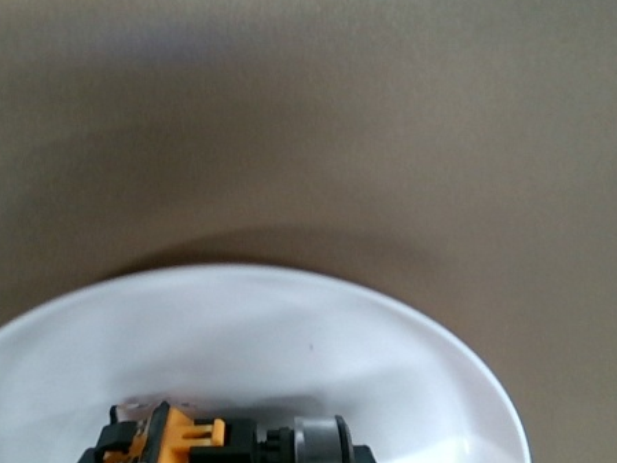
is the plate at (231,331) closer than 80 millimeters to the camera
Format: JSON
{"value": false}
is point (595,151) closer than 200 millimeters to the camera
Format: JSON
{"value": true}
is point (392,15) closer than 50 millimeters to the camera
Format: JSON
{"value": false}
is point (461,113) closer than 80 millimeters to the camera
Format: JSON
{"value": false}
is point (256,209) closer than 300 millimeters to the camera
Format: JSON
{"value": true}
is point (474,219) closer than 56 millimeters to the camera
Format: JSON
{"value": false}
